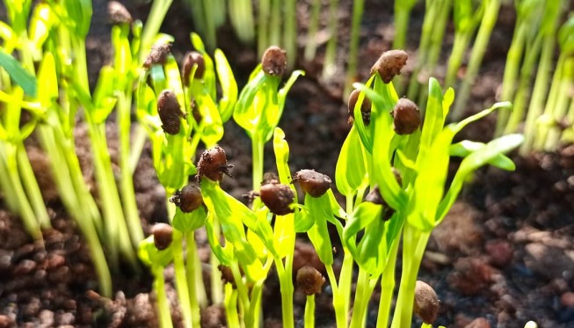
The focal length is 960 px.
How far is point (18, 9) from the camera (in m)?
0.168
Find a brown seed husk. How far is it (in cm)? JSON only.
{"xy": [170, 112], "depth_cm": 14.2}
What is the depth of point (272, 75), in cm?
15.3
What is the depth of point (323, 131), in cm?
22.9
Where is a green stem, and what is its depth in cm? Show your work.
Location: (127, 170)
Edges: (126, 89), (134, 247)
Size in pixels = √((134 - 126)² + (247 - 89)²) = 158 px
Physical size ≈ 2.9 cm
Depth = focal length × physical size / size in pixels = 960 × 2.9 / 158 = 17.6 cm
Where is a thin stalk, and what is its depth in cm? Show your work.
Location: (75, 203)
Edges: (43, 126), (110, 296)
Size in pixels = √((110 - 43)² + (296 - 126)²) = 183 px
Physical size ≈ 3.4 cm
Depth = focal length × physical size / size in pixels = 960 × 3.4 / 183 = 17.8 cm
